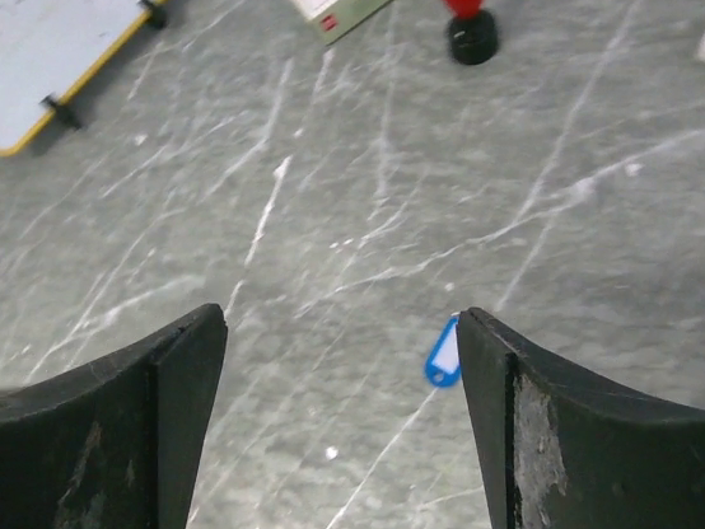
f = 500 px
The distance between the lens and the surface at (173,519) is 11.1 centimeters.
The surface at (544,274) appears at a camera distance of 31.3 centimeters.
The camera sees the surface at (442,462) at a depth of 29.4 centimeters.
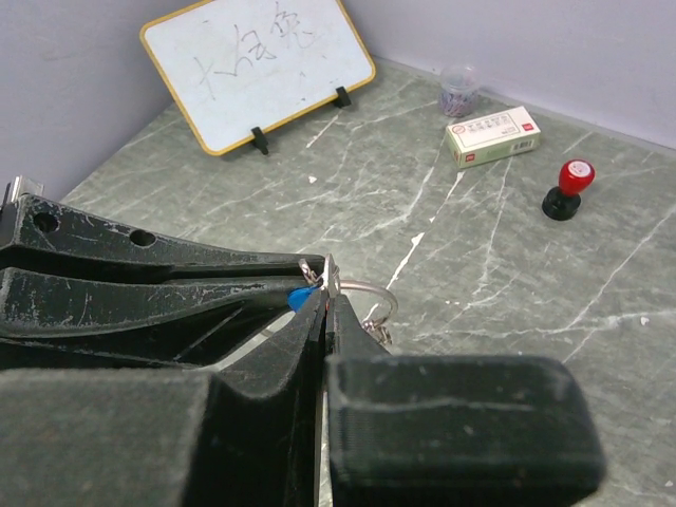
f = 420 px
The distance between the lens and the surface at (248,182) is 60.7 centimeters.
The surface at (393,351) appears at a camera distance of 45.6 centimeters.
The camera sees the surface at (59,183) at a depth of 64.1 centimeters.
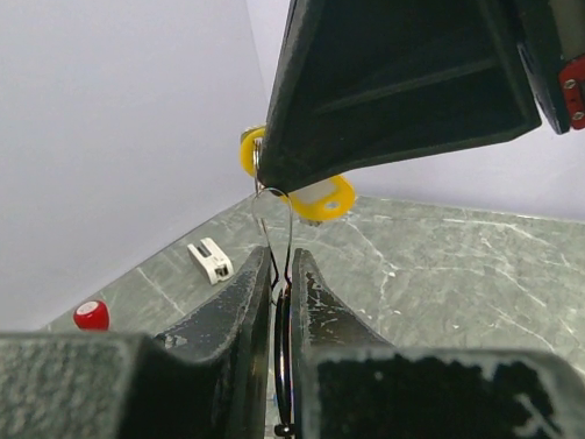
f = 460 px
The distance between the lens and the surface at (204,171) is 84.0 centimeters.
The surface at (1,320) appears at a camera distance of 62.7 centimeters.
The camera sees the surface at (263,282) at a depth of 12.0 centimeters.
